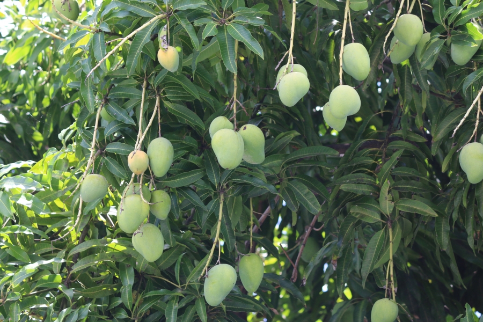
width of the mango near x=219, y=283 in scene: 0.2 feet
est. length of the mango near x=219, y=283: 0.3 feet
